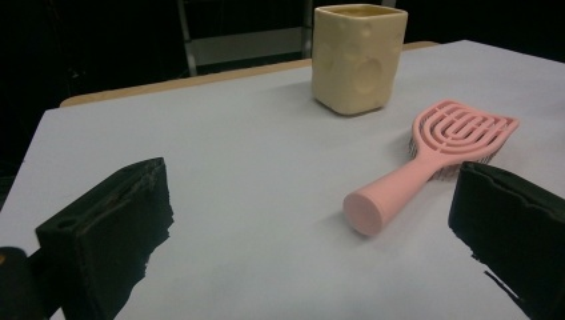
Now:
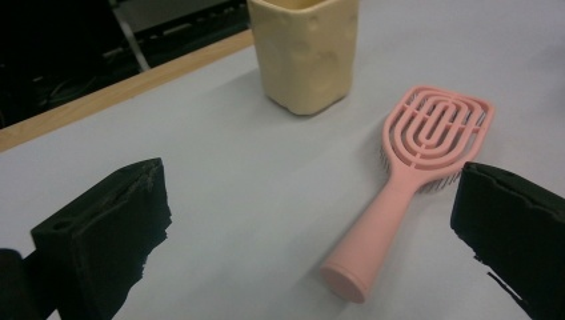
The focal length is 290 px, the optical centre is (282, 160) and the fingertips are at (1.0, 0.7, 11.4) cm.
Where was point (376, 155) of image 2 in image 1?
[405, 149]
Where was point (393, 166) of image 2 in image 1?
[420, 148]
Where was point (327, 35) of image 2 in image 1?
[376, 43]
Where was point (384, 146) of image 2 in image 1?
[414, 134]
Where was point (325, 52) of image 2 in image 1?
[372, 58]
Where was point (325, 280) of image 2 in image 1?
[347, 216]
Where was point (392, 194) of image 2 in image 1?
[417, 165]
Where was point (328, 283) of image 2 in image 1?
[349, 217]
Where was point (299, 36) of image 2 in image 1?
[353, 39]
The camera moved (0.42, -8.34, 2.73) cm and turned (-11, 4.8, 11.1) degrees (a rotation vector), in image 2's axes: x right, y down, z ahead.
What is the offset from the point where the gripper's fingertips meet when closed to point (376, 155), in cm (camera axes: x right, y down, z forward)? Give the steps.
Same point in image 1: (405, 149)
Lens distortion: small
With the camera's turn undone = (405, 149) rotated by (11, -4.8, -11.1) degrees = (371, 72)
Shift in y = 72 - 155 = -83 px
Pixels from centre = 72 - 160 = -88 px
Depth = (focal length × move down - pixels from centre × move ahead) / shift = (290 × (-8.34) - (-88) × 2.73) / (-83) = (-2418.6 - (-240.24)) / (-83) = -2178.36 / (-83) = 26.2 cm
Right of the camera = (x - centre x) × depth / focal length = (376 - 282) × 26.2 / 290 = 8.5 cm
Down from the camera = (y - centre y) × depth / focal length = (155 - 160) × 26.2 / 290 = -0.5 cm
From the fingertips = (right, down, depth) - fingertips = (8.5, -0.5, 26.2) - (1.0, 0.7, 11.4) = (7.5, -1.2, 14.8) cm
Would the fingertips close on that exact spot? no
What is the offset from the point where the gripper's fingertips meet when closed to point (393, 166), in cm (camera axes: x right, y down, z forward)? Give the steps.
Same point in image 1: (420, 148)
Lens distortion: small
With the camera's turn undone = (420, 148) rotated by (11, -4.8, -11.1) degrees = (385, 68)
Shift in y = 68 - 166 = -98 px
Pixels from centre = 68 - 160 = -92 px
Depth = (focal length × move down - pixels from centre × move ahead) / shift = (290 × (-8.34) - (-92) × 2.73) / (-98) = (-2418.6 - (-251.16)) / (-98) = -2167.44 / (-98) = 22.1 cm
Right of the camera = (x - centre x) × depth / focal length = (393 - 282) × 22.1 / 290 = 8.5 cm
Down from the camera = (y - centre y) × depth / focal length = (166 - 160) × 22.1 / 290 = 0.5 cm
From the fingertips = (right, down, depth) - fingertips = (8.5, 0.5, 22.1) - (1.0, 0.7, 11.4) = (7.5, -0.2, 10.7) cm
Would the fingertips close on that exact spot? no
